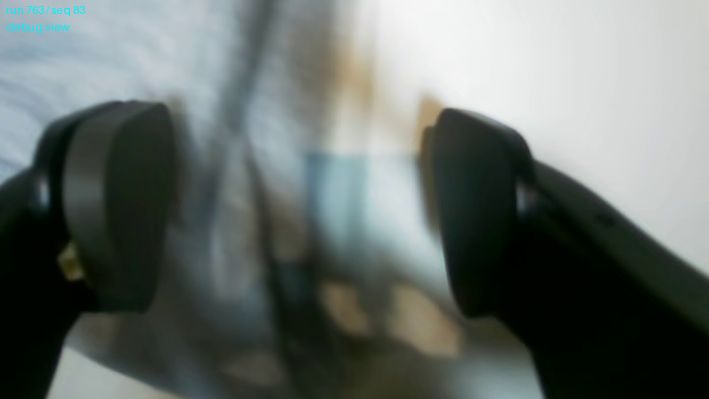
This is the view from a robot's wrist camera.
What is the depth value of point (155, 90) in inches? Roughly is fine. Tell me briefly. Depth: 5 inches.
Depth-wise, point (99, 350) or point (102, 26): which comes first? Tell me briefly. Looks like point (102, 26).
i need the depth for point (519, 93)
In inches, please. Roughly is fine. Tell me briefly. Roughly 6 inches.
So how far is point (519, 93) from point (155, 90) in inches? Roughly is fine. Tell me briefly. Best guess: 4 inches.
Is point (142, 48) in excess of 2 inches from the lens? yes
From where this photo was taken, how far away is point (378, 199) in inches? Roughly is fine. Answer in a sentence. It's 6 inches away.
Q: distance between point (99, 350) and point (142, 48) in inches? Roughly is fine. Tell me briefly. Looks like 4 inches.
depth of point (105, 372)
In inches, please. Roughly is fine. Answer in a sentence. Point (105, 372) sits about 6 inches away.
